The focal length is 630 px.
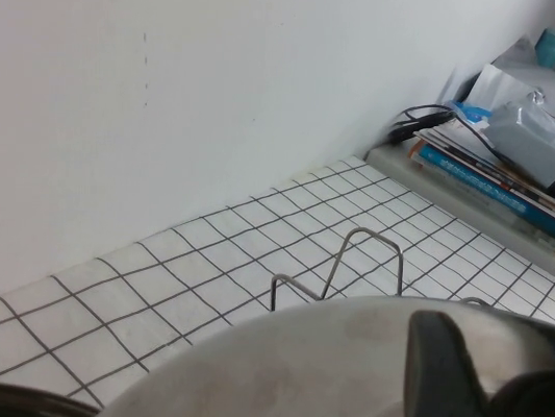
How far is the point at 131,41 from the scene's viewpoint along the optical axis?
453 mm

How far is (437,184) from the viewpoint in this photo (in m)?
0.942

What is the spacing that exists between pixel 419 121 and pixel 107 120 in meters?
0.648

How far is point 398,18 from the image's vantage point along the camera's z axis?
782mm

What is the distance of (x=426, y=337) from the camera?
10.0 centimetres

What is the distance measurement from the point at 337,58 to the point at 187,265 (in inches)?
11.68

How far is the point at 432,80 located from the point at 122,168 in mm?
658

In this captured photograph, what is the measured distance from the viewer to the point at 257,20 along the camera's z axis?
55.2 centimetres

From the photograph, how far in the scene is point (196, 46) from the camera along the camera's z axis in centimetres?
50.9

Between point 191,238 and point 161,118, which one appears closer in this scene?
point 161,118

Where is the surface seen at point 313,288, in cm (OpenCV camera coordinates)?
(3.7, 8.0, 63.2)

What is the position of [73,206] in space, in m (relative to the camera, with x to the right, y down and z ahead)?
(-0.161, -0.001, 0.505)

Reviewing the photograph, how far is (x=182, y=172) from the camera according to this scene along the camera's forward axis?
23.53 inches

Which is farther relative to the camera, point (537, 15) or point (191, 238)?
point (537, 15)

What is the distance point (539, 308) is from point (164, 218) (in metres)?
0.464

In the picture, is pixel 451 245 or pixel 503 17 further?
pixel 503 17

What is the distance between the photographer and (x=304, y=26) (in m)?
0.619
